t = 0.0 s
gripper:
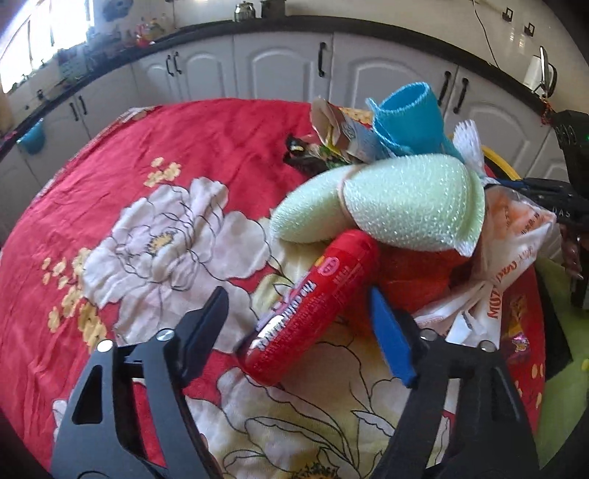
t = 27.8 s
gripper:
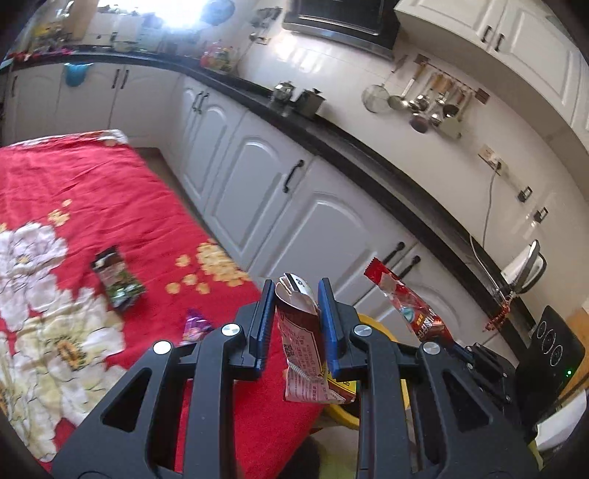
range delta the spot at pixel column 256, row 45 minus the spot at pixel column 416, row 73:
54.9 centimeters
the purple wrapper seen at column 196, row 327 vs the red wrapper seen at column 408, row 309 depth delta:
4.2 centimeters
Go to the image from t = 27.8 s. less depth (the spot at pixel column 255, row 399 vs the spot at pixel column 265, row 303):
The spot at pixel column 265, row 303
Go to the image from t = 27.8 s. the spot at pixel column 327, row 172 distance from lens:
65.9 centimeters
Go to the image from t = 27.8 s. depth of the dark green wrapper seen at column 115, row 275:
20.2 centimeters
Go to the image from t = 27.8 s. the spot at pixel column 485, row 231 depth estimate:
78.7 centimeters
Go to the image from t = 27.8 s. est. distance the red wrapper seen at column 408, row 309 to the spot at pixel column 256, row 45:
206.5 centimeters
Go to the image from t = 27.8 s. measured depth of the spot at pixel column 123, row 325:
18.1 centimeters
